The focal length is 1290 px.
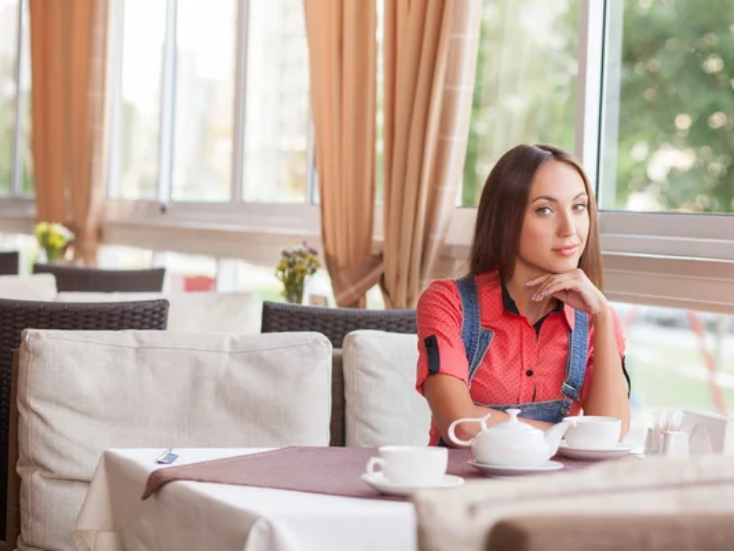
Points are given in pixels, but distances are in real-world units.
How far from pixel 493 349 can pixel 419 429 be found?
647mm

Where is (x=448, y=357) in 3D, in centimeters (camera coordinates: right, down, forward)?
(16, 16, 259)

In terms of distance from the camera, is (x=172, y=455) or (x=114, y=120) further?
(x=114, y=120)

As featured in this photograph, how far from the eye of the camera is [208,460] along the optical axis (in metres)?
2.17

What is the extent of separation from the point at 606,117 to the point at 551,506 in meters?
3.39

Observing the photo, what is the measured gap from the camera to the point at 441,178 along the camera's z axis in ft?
14.4

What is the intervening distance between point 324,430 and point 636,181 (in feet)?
5.50

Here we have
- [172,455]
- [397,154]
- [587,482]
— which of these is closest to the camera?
[587,482]

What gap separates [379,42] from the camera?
516cm

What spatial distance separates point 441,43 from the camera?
4321 millimetres

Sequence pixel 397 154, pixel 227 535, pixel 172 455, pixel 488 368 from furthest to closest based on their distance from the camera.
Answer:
1. pixel 397 154
2. pixel 488 368
3. pixel 172 455
4. pixel 227 535

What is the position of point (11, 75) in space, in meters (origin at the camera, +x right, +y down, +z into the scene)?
(-2.75, -1.55, 9.97)

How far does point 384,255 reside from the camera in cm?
466

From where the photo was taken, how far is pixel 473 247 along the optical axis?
9.17 feet

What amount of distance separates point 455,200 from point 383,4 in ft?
2.86

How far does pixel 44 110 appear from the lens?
27.6 ft

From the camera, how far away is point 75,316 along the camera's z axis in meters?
3.18

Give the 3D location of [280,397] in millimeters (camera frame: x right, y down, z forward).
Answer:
(-194, 272, 2884)

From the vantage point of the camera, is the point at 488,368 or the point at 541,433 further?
the point at 488,368

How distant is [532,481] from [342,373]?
2151 millimetres

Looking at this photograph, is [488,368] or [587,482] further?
[488,368]

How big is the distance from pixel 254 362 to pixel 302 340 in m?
0.12

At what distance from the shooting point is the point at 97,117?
7.66 metres
